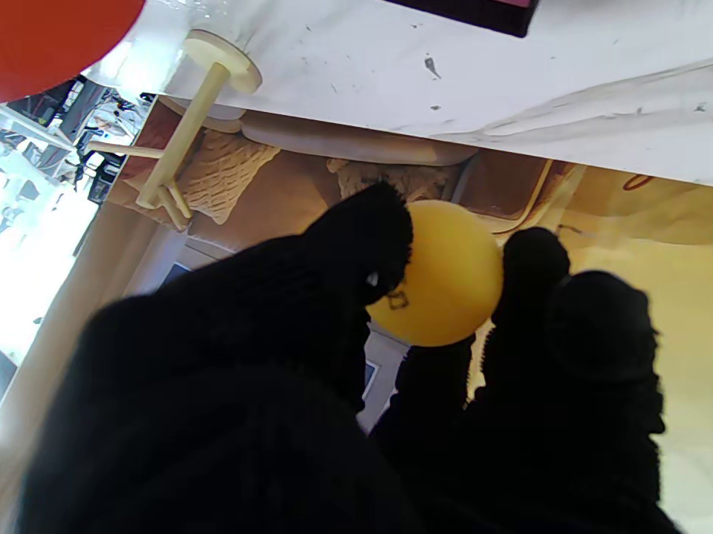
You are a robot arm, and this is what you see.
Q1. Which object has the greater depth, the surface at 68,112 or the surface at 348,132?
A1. The surface at 68,112

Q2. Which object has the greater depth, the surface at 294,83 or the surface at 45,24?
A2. The surface at 294,83

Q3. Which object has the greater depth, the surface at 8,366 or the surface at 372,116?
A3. The surface at 8,366

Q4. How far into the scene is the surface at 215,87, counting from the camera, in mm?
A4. 475 mm

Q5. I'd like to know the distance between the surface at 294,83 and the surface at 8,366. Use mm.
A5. 3879 mm

